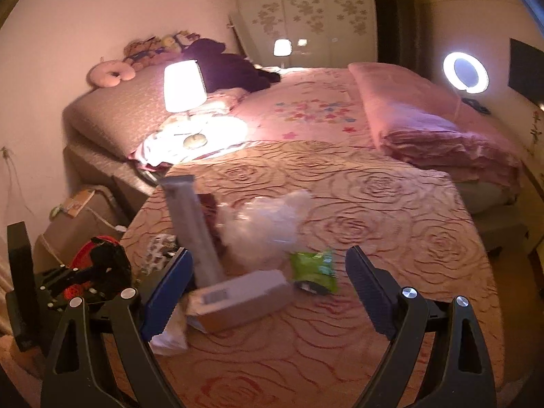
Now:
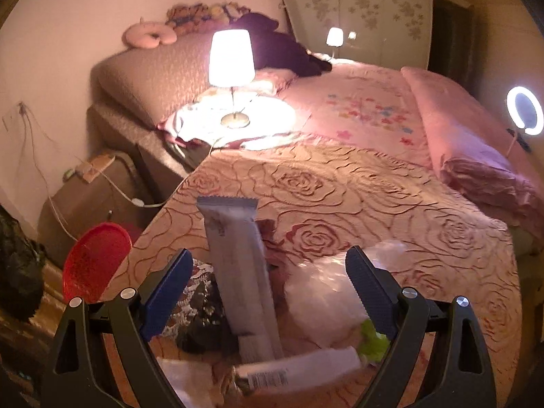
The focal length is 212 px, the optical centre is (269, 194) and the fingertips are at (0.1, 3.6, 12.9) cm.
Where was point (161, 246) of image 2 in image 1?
[141, 233]
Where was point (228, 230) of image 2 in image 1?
[176, 192]
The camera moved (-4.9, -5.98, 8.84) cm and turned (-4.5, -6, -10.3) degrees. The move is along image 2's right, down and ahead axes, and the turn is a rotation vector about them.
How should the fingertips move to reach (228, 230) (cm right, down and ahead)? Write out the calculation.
Match in image 1: (176, 192)
Lens distortion: small
With the camera's turn undone = (176, 192) rotated by (4.5, 6, 10.3) degrees = (204, 162)
Parallax in y = 162 − 230 = -68 px
Pixels from centre = 162 − 194 = -32 px
Depth = (focal length × move down − pixels from centre × move ahead) ÷ parallax = (212 × (-5.98) − (-32) × 8.84) ÷ (-68) = (-1267.76 − (-282.88)) ÷ (-68) = -984.88 ÷ (-68) = 14.5 cm
Right of the camera = (x − centre x) × depth ÷ focal length = (228 − 269) × 14.5 ÷ 212 = -2.8 cm
Down from the camera = (y − centre y) × depth ÷ focal length = (230 − 194) × 14.5 ÷ 212 = 2.5 cm
From the fingertips = (right, down, depth) − fingertips = (-2.8, 2.5, 14.5) − (0.1, 3.6, 12.9) = (-2.9, -1.1, 1.6) cm
Between the fingers? no
